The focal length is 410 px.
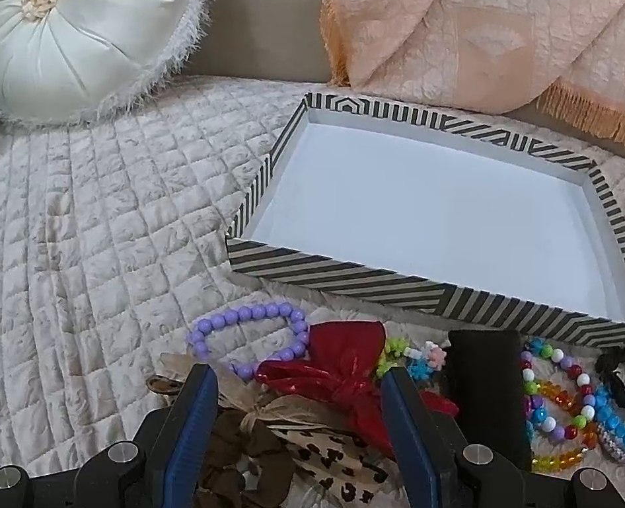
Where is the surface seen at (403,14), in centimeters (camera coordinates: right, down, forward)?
(11.1, -29.1, 42.4)

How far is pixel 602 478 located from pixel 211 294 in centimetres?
25.3

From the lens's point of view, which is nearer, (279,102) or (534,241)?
(534,241)

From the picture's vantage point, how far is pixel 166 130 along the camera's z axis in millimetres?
430

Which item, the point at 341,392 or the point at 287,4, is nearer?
the point at 341,392

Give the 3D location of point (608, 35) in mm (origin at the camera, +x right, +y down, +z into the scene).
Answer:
(371, -281, 356)

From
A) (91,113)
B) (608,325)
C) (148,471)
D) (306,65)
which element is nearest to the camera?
(148,471)

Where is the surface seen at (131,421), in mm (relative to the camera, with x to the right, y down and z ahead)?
(-106, 96, 207)

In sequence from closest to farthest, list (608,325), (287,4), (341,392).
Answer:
(341,392), (608,325), (287,4)

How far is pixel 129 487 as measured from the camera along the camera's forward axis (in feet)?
0.216

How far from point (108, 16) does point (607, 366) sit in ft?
1.933

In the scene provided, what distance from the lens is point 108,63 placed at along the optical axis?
40.0 cm

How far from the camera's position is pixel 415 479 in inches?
3.10

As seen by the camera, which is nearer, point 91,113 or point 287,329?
point 287,329

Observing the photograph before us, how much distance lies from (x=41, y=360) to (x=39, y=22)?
439 millimetres

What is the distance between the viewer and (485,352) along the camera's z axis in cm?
21.4

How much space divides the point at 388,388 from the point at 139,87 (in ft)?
1.528

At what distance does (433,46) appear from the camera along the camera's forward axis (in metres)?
0.456

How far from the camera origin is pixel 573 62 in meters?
0.394

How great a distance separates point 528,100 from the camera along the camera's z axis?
0.444 meters

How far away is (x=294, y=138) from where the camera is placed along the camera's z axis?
38.7 centimetres

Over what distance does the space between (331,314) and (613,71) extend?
1.564 feet

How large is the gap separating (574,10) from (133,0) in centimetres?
52.0
